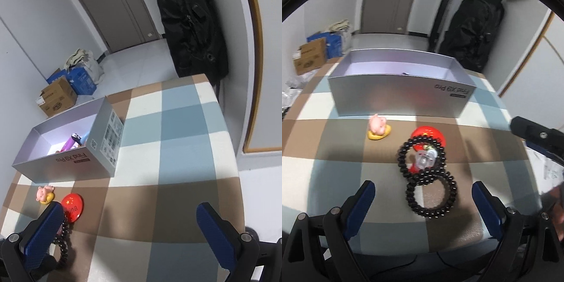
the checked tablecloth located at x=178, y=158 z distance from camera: 7.0 inches
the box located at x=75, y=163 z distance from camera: 7.0 inches
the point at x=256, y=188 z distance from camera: 18.7 inches
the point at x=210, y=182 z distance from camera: 5.7 inches
